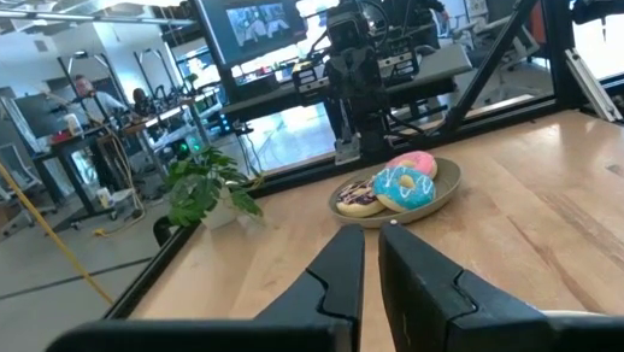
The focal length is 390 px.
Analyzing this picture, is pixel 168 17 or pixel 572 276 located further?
pixel 168 17

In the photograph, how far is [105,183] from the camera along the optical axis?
4.166 metres

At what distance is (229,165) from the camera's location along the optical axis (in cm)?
72.8

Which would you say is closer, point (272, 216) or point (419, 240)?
point (419, 240)

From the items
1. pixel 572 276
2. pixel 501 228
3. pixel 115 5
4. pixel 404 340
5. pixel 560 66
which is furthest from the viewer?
pixel 115 5

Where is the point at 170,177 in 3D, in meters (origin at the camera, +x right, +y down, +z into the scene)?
(-0.243, 0.003, 0.684)

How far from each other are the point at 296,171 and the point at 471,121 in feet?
1.168

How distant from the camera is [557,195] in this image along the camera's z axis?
1.425 ft

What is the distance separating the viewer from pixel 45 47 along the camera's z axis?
467.0cm

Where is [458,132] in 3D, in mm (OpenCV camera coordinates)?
(269, -81, 702)

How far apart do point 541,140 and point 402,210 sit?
261 mm

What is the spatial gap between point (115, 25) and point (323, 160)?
4840 mm

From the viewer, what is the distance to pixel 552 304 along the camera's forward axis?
0.301 m

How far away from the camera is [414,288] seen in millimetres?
72

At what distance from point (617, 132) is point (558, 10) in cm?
24.1

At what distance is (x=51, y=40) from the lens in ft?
15.440

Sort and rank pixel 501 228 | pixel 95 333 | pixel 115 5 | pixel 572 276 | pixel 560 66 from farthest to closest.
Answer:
pixel 115 5 → pixel 560 66 → pixel 501 228 → pixel 572 276 → pixel 95 333

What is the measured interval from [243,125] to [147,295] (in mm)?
845

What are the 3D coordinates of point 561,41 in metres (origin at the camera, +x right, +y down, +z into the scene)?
(0.428, -0.230, 0.636)

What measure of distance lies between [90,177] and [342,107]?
166.30 inches

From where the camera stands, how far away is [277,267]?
1.674 feet

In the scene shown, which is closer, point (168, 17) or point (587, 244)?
point (587, 244)

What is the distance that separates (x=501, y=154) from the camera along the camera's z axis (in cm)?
58.1
